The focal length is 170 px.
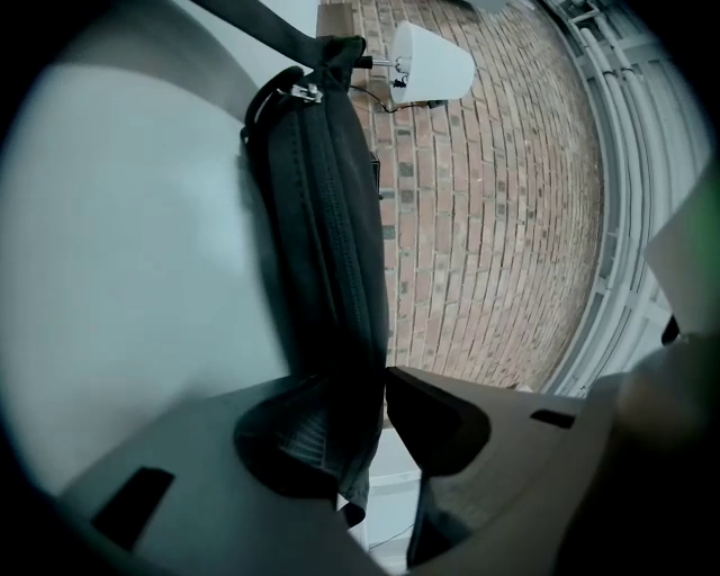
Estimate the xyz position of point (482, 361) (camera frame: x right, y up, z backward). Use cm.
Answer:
(60.8, -37.7, -70.9)

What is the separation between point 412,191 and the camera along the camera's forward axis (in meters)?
0.441

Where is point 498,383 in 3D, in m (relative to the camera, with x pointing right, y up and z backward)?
(0.864, -0.605, -0.808)

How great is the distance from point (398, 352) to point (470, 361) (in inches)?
15.67

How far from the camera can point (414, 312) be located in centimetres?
57.7

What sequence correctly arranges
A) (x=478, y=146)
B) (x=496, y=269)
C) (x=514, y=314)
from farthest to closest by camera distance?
(x=514, y=314) → (x=496, y=269) → (x=478, y=146)

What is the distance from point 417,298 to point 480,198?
1.308ft

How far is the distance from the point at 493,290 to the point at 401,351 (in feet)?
1.442

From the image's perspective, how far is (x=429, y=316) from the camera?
0.588m

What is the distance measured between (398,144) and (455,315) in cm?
60.6

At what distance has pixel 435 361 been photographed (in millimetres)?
674

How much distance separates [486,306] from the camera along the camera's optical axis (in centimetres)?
59.4

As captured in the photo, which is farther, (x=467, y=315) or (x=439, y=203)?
(x=467, y=315)

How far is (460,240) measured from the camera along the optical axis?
49.7 centimetres

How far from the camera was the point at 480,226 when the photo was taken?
1.585 feet

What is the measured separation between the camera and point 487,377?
766 mm

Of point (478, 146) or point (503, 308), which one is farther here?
point (503, 308)
